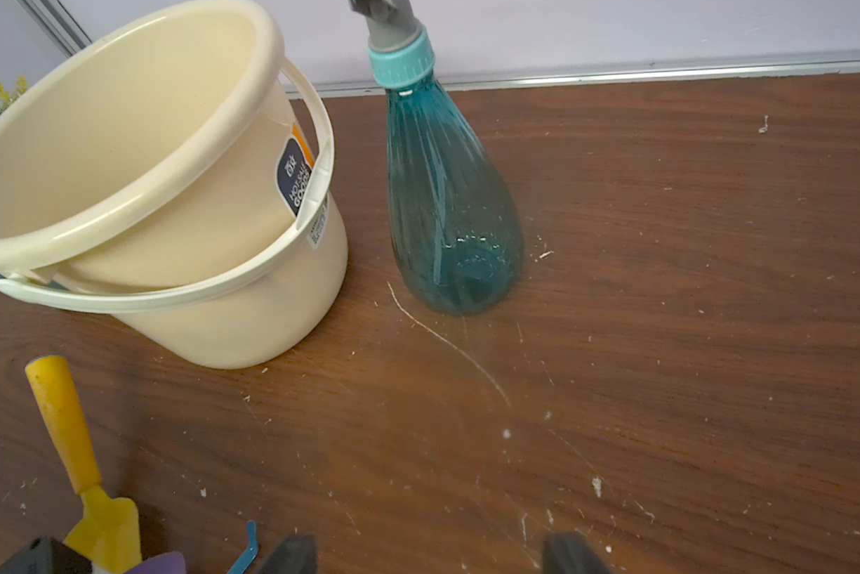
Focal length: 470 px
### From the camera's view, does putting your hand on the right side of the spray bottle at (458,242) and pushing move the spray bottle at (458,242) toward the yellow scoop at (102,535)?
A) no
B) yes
B) yes

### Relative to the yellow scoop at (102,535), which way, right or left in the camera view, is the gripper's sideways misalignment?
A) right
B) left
A) right

